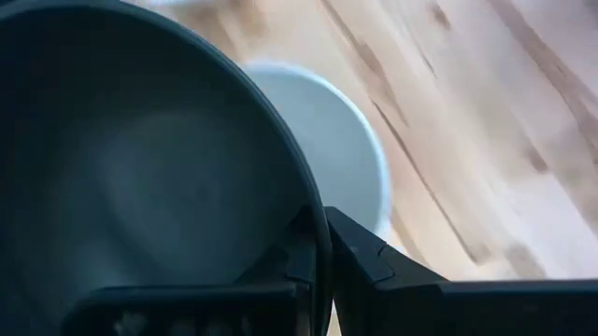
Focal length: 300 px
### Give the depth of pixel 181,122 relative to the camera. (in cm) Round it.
12 cm

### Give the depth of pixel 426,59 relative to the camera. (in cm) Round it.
26 cm

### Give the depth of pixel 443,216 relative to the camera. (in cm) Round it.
27 cm

